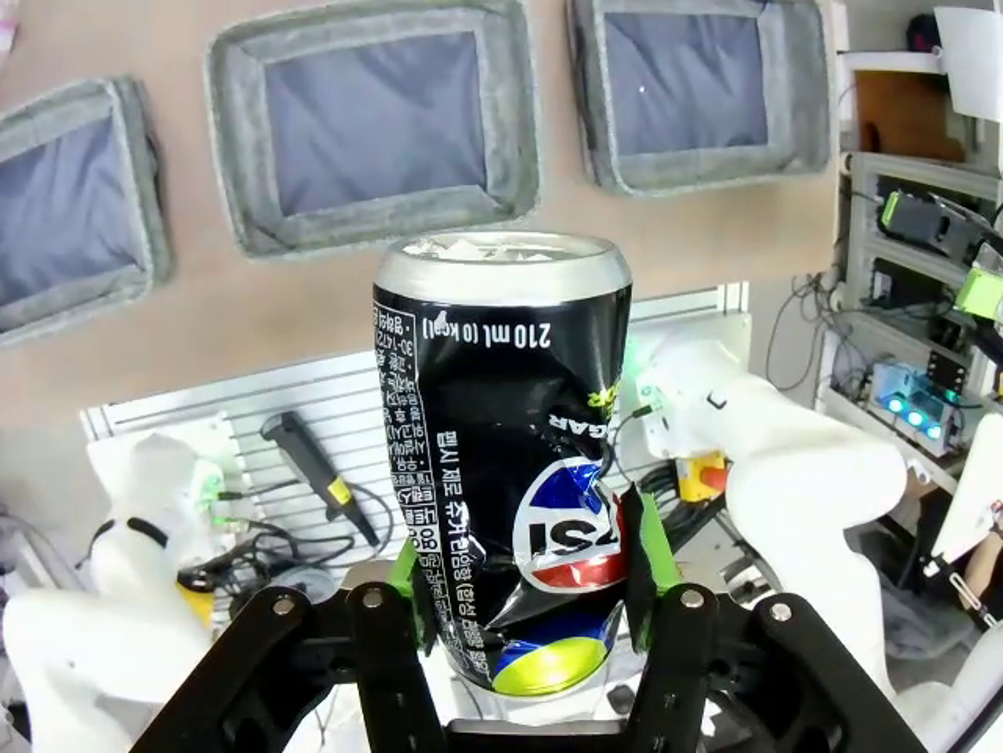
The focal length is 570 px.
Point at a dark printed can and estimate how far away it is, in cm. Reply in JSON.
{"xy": [503, 325], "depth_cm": 9.7}
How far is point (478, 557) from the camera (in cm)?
11.7
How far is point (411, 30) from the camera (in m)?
0.468
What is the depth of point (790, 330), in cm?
181.4
